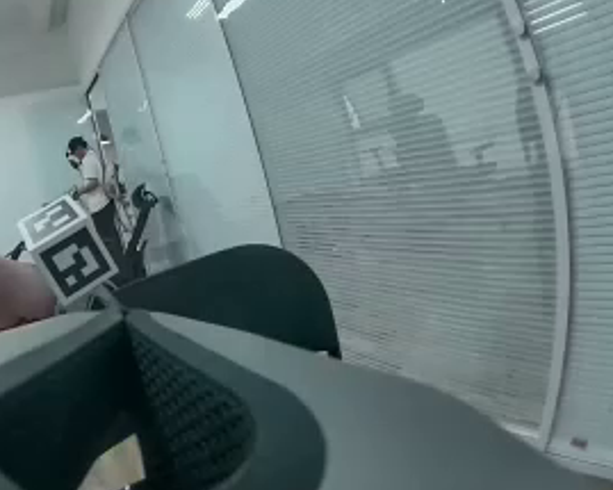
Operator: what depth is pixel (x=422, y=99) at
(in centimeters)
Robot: 104
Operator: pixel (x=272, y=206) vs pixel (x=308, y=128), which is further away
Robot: pixel (x=272, y=206)
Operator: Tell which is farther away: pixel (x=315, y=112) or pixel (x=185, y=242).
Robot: pixel (x=185, y=242)
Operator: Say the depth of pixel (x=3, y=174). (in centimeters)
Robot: 253
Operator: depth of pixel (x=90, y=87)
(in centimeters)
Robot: 282
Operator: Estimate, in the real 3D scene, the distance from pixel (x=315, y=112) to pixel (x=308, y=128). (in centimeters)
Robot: 8
